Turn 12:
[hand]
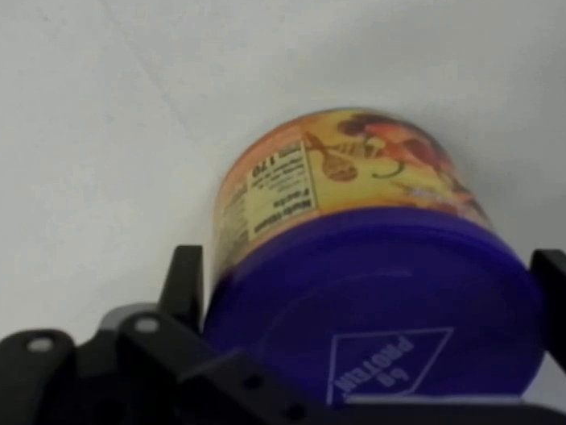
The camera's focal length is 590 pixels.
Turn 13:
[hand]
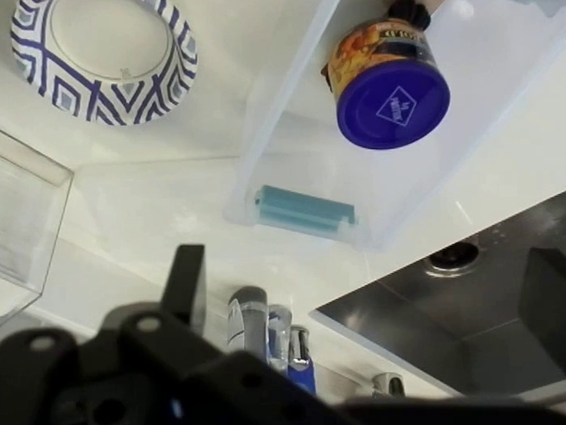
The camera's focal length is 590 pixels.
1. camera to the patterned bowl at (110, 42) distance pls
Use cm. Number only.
50.3
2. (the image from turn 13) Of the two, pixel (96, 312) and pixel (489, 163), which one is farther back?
pixel (96, 312)
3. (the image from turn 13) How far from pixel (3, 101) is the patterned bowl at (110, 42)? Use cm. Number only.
13.5
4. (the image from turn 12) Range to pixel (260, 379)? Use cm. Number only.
9.2
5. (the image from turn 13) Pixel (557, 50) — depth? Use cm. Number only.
38.3
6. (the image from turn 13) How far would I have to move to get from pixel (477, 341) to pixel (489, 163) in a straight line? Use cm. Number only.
61.7
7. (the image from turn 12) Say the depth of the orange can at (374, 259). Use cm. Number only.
13.5
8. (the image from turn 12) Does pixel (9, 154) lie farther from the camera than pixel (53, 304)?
no
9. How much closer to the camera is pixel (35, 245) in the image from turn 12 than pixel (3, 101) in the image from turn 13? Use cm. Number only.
35.1
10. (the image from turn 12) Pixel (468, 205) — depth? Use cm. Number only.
15.1
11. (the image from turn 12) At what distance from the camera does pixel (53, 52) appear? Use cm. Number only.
16.3
